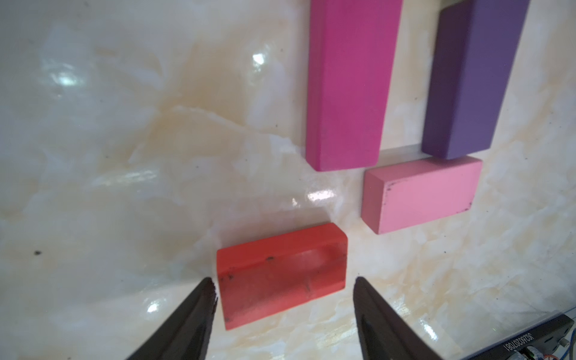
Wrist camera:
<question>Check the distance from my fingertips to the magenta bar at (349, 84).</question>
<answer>3.4 in.</answer>
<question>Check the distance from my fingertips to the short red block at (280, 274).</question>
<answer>0.4 in.</answer>
